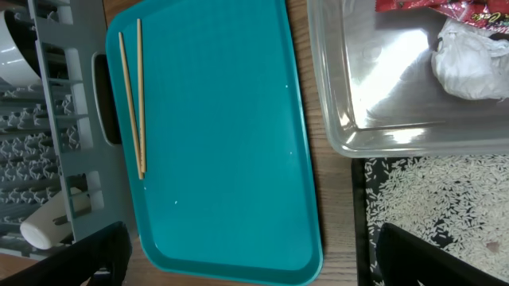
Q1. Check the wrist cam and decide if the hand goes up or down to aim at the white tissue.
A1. up

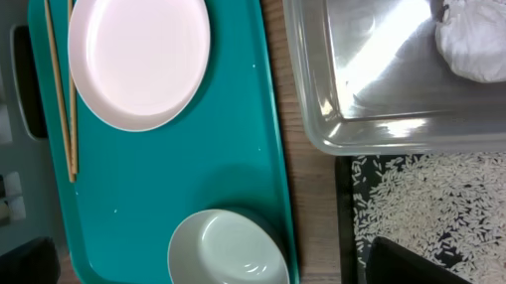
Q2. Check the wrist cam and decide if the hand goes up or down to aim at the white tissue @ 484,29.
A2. up

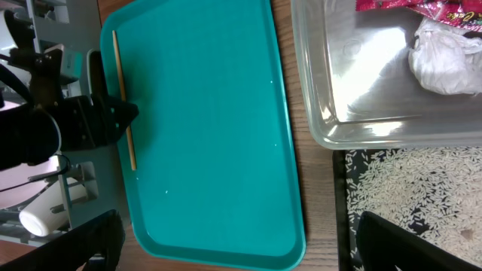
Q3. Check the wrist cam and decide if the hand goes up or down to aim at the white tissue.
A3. up

